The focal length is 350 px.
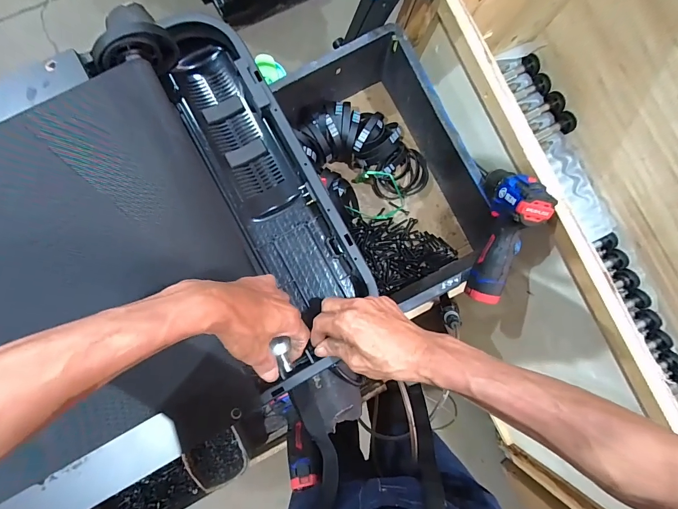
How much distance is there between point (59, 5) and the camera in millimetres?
1358

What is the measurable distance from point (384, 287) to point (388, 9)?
1.667 ft

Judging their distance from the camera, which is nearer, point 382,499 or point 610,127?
point 382,499

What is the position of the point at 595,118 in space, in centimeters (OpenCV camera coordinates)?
(75.0, -39.8, 105.6)

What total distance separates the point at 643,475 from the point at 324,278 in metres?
0.345

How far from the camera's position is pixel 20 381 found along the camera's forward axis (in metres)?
0.215

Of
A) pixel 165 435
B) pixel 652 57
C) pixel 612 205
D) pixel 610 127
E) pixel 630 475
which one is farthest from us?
pixel 612 205

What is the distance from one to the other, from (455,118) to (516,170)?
183 millimetres

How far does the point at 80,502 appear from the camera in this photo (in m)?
0.366

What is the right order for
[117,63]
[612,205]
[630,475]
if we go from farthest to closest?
[612,205] > [117,63] > [630,475]

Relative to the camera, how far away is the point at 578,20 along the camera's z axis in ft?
3.180

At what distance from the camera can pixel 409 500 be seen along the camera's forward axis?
42.0cm

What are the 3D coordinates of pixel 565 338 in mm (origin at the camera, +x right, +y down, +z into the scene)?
(437, 164, 689)

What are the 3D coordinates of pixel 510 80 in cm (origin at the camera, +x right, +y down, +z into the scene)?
(53.3, -54.1, 111.7)

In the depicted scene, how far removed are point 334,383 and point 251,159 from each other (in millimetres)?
328

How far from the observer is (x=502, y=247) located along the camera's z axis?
0.556m

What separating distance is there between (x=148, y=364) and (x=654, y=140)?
1.273 metres

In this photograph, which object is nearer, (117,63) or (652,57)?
(117,63)

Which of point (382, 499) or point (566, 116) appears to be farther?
point (566, 116)

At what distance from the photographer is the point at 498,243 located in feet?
1.833

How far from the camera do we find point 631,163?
3.425ft

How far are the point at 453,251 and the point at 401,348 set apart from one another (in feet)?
1.565

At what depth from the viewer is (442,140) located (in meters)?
0.666
